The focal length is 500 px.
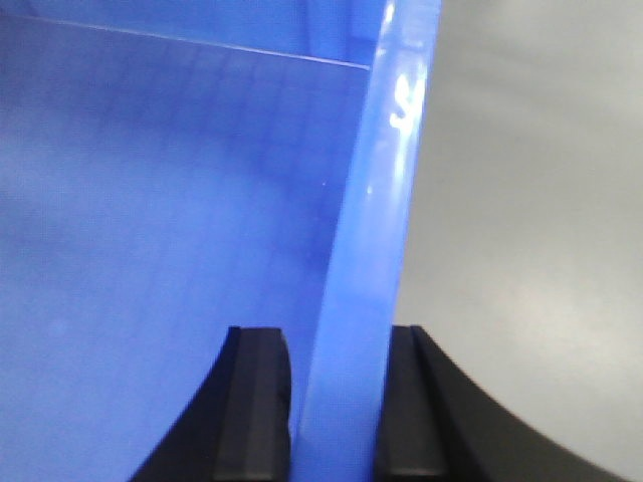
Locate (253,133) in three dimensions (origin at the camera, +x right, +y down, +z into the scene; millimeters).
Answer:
(-42, -57, 303)

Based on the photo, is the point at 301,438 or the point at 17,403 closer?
the point at 301,438

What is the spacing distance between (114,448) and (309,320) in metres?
0.118

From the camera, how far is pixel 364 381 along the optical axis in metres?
0.097

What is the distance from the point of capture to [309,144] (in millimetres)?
303

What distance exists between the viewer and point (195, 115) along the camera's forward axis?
0.304m

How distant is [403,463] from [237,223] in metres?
0.211

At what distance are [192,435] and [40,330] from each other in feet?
0.775

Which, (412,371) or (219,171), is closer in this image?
(412,371)

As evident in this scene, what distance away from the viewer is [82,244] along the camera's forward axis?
0.280 metres

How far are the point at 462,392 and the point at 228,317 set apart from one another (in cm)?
19.6

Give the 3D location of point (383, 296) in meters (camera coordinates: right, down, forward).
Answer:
(0.014, 0.016, 0.115)

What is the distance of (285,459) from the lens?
8.5cm

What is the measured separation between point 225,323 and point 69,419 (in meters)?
0.087

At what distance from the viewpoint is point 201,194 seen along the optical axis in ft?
0.941

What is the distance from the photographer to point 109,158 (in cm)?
29.9

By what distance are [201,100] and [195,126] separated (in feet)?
0.052

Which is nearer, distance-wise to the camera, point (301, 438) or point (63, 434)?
point (301, 438)

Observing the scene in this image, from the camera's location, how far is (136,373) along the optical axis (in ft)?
0.825

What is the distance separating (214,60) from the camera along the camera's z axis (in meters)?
0.321

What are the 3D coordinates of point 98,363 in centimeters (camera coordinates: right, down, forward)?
(-11.2, 6.9, 25.1)
